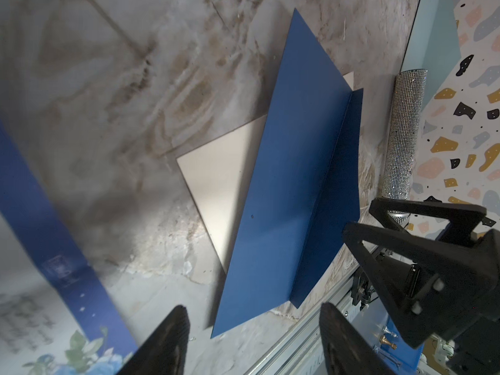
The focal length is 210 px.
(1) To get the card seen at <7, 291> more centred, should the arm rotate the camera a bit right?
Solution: no
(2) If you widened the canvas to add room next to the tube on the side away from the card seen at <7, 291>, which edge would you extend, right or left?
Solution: right
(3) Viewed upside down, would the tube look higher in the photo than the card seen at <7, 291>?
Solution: no
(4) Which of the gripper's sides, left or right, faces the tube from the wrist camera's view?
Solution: right
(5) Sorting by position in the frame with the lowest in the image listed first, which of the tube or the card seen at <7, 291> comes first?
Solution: the card
